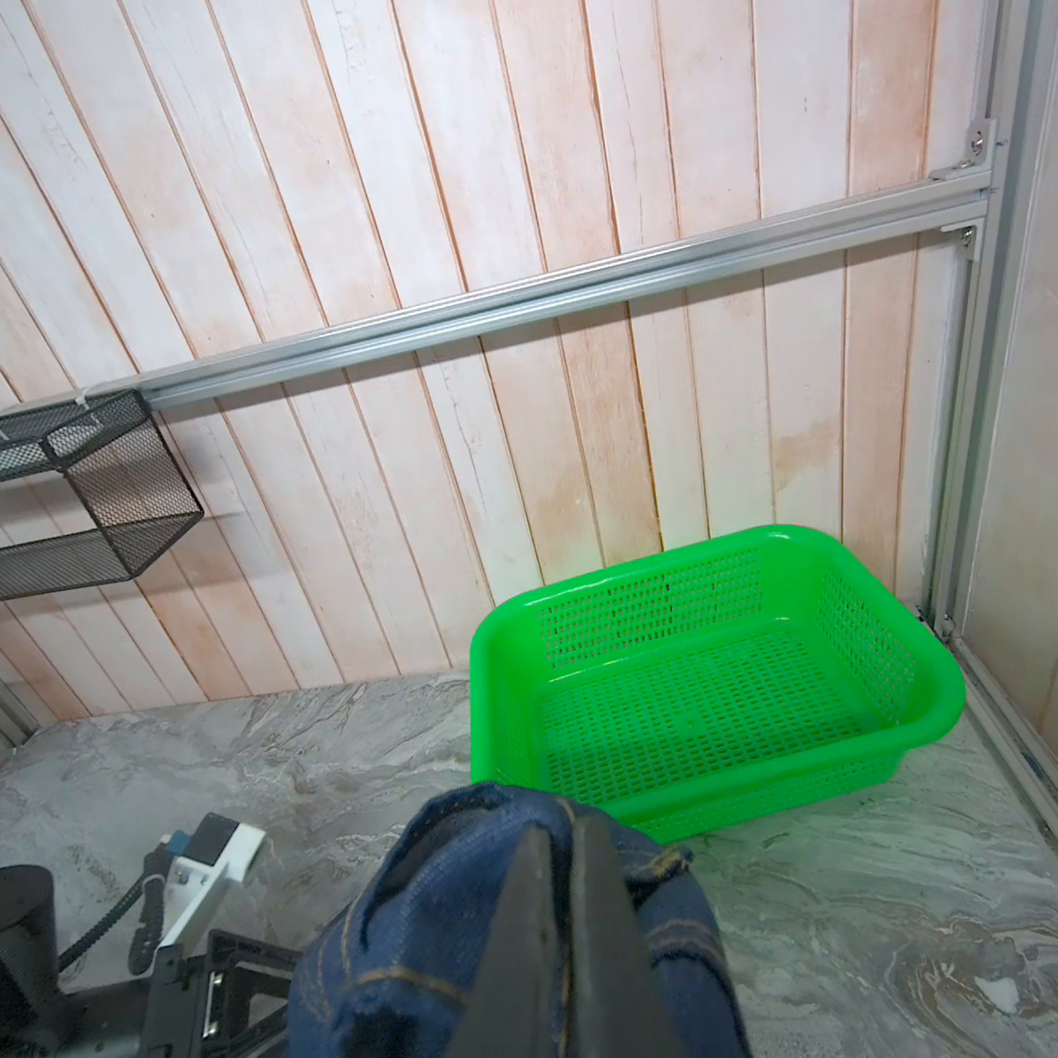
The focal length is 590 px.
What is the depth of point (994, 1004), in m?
0.354
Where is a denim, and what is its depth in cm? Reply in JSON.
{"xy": [383, 982], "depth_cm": 11.0}
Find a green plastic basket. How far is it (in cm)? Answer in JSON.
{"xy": [711, 685], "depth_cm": 58.6}
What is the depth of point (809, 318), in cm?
52.7
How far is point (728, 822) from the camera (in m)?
0.466
